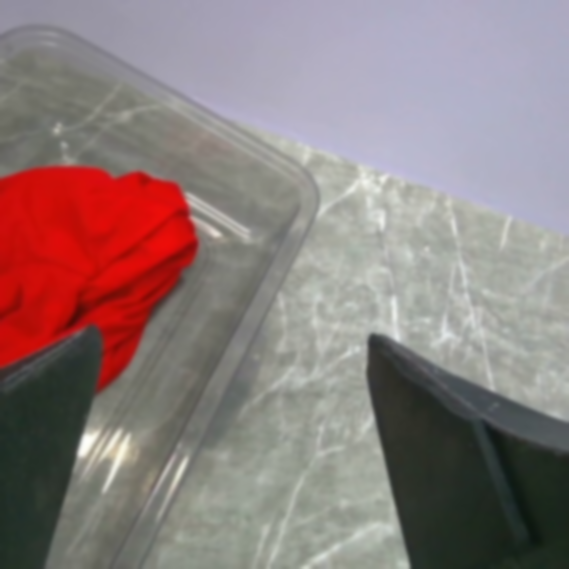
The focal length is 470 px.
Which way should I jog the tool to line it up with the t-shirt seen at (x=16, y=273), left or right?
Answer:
left
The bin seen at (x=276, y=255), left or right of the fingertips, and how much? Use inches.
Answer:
right 1.0
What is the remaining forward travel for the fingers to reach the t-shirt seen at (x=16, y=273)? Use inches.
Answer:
5.7
